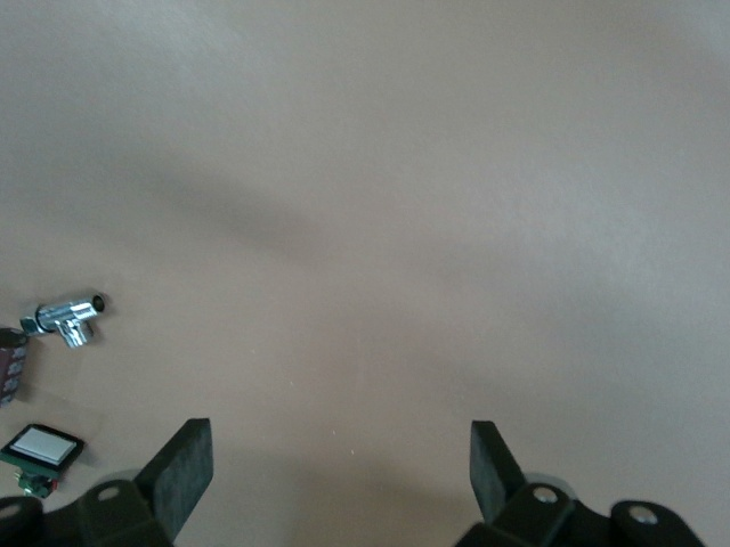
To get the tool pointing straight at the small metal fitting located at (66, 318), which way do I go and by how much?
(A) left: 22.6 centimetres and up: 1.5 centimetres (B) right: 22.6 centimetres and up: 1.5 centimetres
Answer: (A)
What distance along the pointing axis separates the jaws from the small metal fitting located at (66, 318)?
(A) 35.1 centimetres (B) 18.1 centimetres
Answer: (B)
